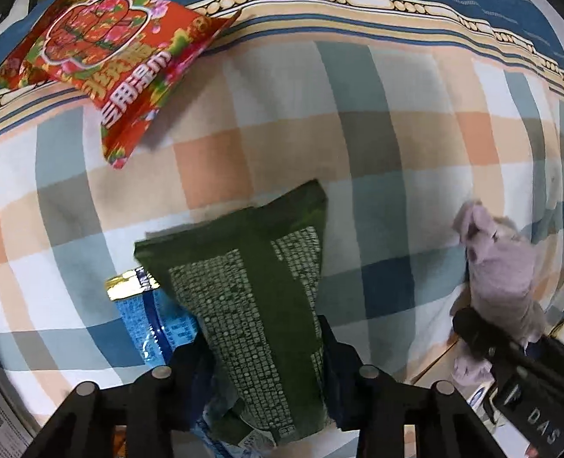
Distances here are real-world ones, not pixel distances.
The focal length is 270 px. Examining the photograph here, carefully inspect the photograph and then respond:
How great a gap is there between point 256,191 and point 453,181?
0.299 feet

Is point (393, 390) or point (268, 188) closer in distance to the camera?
point (393, 390)

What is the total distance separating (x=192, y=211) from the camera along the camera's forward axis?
0.294 feet

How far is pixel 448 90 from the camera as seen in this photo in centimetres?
9.6

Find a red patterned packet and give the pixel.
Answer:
(110, 54)

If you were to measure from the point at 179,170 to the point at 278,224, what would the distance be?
4.0 centimetres

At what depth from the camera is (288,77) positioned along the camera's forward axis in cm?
8.3

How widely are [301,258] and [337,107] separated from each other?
56 millimetres

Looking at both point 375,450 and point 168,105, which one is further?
point 168,105

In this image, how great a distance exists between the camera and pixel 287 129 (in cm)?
8.8

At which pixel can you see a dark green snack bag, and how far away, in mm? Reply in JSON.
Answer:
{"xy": [255, 295], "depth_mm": 82}

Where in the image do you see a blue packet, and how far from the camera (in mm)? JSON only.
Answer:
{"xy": [159, 325], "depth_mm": 92}

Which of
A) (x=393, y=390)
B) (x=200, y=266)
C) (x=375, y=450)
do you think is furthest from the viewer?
(x=200, y=266)

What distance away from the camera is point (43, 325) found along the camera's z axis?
8.2 cm

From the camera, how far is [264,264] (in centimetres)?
8.6

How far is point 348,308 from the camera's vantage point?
107mm

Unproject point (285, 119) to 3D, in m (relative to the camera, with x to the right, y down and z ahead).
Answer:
(0.002, -0.038, 0.087)

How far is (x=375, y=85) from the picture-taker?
88 millimetres

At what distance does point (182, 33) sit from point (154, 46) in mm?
11

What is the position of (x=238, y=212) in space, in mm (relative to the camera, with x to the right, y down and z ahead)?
(-15, -6, 93)
